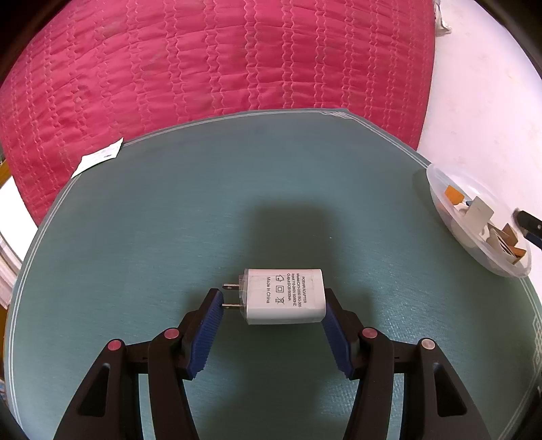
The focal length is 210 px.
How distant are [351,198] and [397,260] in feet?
0.301

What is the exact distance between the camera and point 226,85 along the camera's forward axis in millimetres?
431

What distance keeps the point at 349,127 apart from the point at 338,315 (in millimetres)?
449

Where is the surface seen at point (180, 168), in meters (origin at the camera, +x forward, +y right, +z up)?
(0.278, -0.137, 0.104)

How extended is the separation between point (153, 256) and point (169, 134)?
0.356m

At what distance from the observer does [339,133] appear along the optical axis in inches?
14.71

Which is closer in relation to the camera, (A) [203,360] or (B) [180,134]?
(A) [203,360]

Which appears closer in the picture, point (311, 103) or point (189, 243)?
point (189, 243)

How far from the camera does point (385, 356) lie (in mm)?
62

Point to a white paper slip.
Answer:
(98,157)

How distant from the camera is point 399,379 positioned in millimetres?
100

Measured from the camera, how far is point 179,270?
163 mm

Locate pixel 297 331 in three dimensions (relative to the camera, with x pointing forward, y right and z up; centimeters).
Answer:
(13.1, 1.7, -6.3)

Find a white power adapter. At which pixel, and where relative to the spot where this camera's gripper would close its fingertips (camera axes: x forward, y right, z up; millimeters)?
(283, 295), offset (-21, 6, 4)

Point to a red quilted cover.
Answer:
(220,60)

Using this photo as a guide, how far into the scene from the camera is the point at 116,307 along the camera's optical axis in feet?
0.444

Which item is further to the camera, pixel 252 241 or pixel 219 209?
pixel 219 209

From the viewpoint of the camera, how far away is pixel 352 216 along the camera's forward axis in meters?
0.206

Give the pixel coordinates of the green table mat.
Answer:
[162,220]

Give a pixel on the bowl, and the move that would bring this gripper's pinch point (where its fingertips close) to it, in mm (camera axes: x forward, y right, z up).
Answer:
[444,206], offset (42, 190, 69)

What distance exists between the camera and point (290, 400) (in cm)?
10.0

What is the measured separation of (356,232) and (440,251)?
0.104 metres
